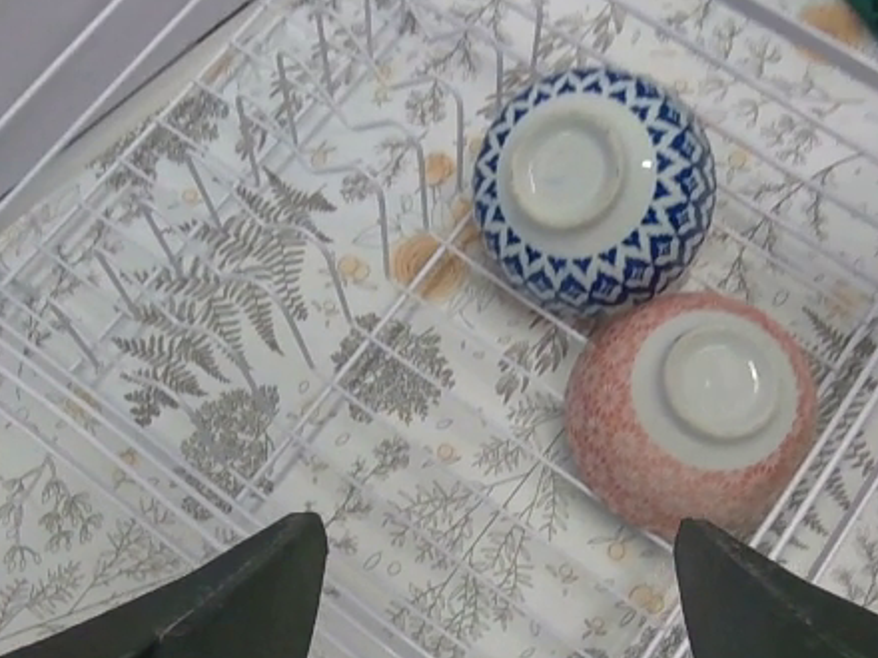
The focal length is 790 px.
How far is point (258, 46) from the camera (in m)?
0.447
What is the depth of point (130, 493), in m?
0.391
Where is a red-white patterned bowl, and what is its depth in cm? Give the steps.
Pixel: (691, 401)
Edge pixels: (619, 516), (756, 310)
Apparent size = √((756 − 619)² + (516 − 310)²) = 247 px
Real size ≈ 10.7 cm
Distance from the camera = focal length × real size / apparent size = 790 × 10.7 / 247 = 34.2 cm
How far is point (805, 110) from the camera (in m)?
0.427
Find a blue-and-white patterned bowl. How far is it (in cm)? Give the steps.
Pixel: (593, 178)
Edge pixels: (565, 73), (623, 307)
Apparent size = √((623 − 565)² + (307 − 73)²) = 241 px
Real size ≈ 10.4 cm
Distance from the camera = focal length × real size / apparent size = 790 × 10.4 / 241 = 34.1 cm
